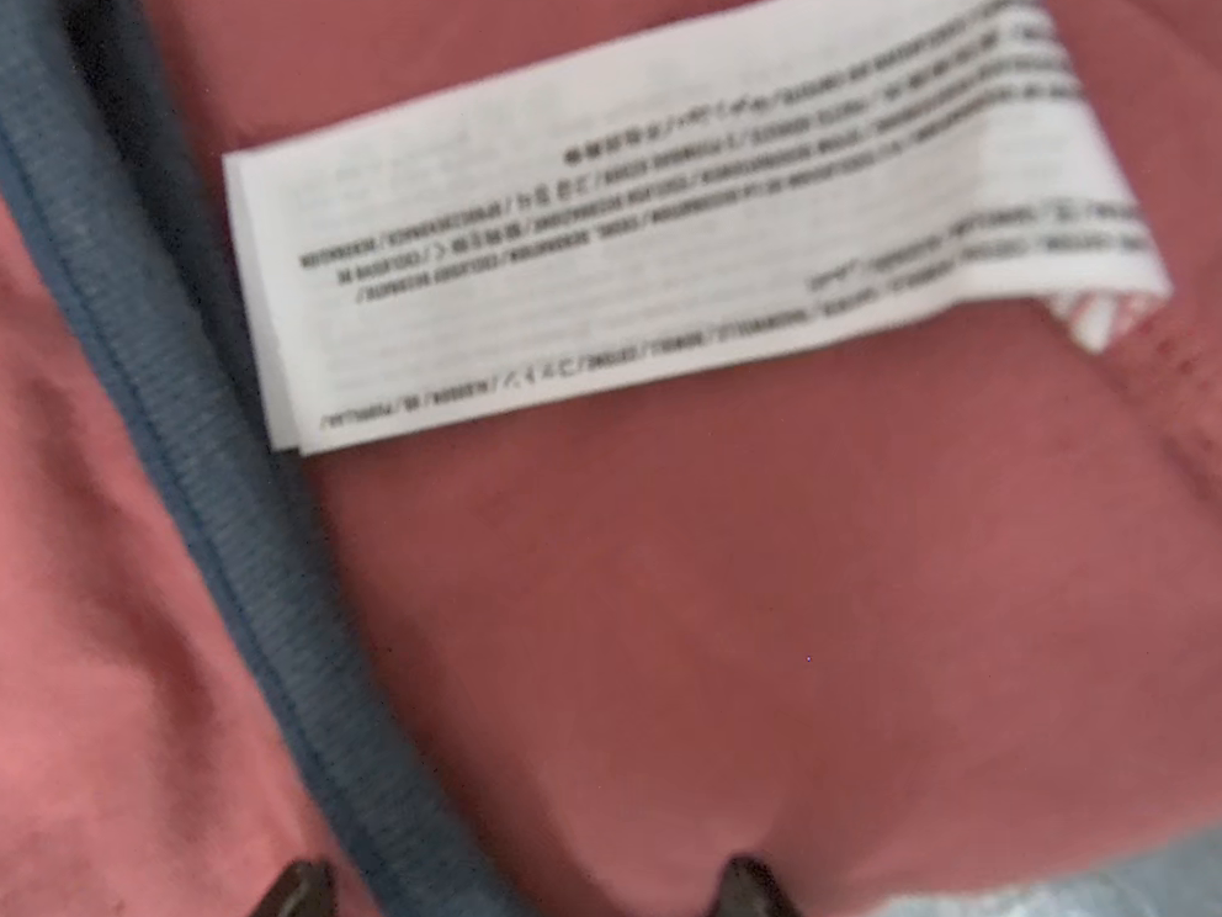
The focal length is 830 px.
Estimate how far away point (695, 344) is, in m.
0.085
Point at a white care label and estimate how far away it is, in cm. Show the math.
Location: (777, 175)
Edge pixels: (261, 385), (1090, 109)
Size in the image = √((1090 - 261)² + (385 - 109)²) = 874 px
Actual size ≈ 8.4 cm
Distance = focal length × actual size / size in the image = 830 × 8.4 / 874 = 8.0 cm
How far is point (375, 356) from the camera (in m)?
0.091
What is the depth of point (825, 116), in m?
0.079
